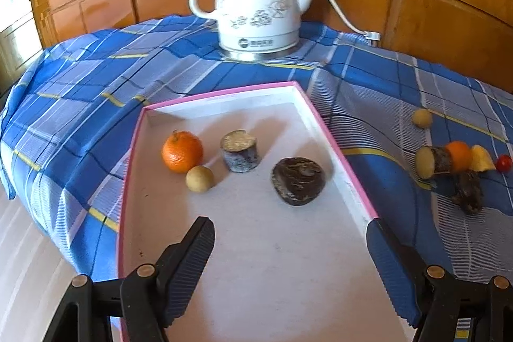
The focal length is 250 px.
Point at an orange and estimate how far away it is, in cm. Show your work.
Position in the image: (182, 153)
Endpoints: (182, 130), (182, 173)
Size in the image = 173 - 130 = 43 px
Physical size: about 3.8 cm
Depth = focal length * physical size / size in the image = 250 * 3.8 / 43 = 22.1 cm
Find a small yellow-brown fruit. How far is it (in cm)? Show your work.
Position in the image: (200, 180)
Endpoints: (200, 165), (200, 192)
Size in the image = 192 - 165 = 27 px
Physical size: about 2.3 cm
Depth = focal length * physical size / size in the image = 250 * 2.3 / 27 = 21.3 cm
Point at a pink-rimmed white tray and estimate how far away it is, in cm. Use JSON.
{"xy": [290, 312], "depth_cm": 14.6}
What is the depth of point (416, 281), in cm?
6.6
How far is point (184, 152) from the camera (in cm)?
20.7
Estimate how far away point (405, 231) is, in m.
0.176
